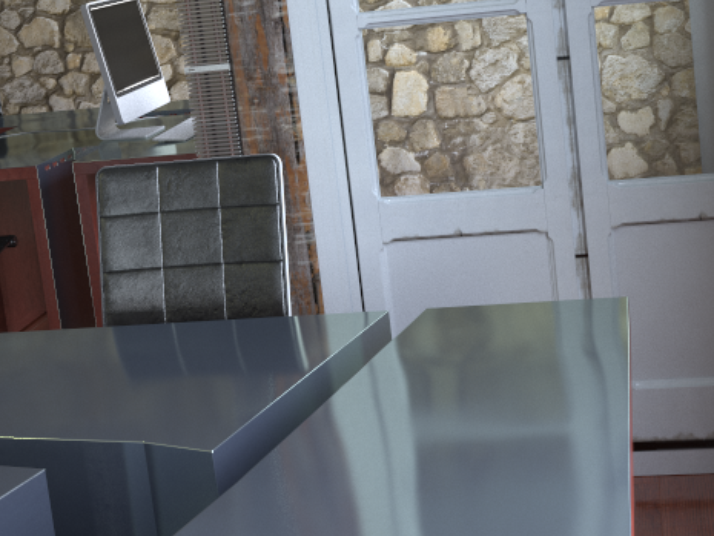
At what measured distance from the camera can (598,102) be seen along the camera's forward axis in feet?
10.3

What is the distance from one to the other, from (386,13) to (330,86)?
0.22 m

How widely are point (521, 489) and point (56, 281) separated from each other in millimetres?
2935

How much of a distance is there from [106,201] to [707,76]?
1393 millimetres

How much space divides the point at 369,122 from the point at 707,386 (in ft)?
3.35

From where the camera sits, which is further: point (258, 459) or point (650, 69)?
point (650, 69)

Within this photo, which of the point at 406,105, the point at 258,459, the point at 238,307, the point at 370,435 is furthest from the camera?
the point at 406,105

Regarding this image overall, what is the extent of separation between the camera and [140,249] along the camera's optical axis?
10.0 ft

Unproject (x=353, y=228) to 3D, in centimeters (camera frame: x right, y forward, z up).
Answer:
(-1, 332, 10)

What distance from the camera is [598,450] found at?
1.89 metres

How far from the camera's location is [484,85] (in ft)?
10.4

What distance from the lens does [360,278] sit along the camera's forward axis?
3.35 metres

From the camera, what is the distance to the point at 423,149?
10.6 ft

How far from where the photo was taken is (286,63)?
3.23 metres

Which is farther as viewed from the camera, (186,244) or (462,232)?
(462,232)

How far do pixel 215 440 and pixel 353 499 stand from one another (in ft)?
1.12

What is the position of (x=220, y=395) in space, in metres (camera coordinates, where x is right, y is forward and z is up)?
(-0.23, 2.30, -0.21)

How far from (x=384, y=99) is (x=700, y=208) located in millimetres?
785

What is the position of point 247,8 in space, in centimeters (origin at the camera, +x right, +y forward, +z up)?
(-26, 321, 62)

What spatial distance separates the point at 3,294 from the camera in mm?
5106

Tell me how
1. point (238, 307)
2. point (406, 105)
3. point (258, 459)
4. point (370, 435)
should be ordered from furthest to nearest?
point (406, 105) > point (238, 307) > point (258, 459) > point (370, 435)

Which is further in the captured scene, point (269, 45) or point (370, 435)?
point (269, 45)

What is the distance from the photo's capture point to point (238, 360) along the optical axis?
97.0 inches
